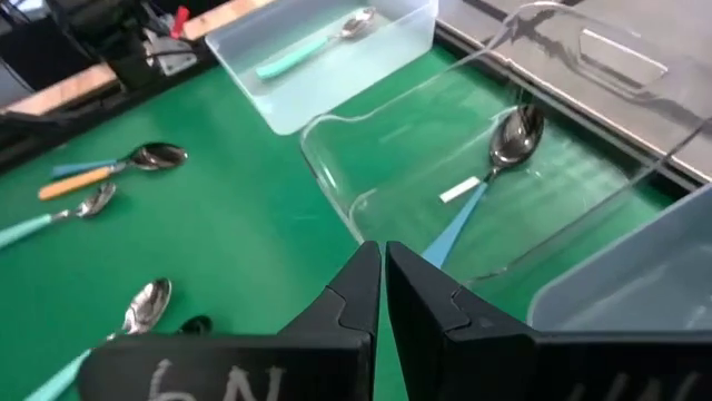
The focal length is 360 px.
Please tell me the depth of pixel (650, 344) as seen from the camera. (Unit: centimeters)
3.5 centimeters
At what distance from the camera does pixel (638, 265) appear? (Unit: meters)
0.252 meters
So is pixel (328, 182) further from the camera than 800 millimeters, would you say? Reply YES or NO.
NO
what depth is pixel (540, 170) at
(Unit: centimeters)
33.6 centimeters
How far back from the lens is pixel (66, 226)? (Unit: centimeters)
41.9 centimeters
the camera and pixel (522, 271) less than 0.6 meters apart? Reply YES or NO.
YES
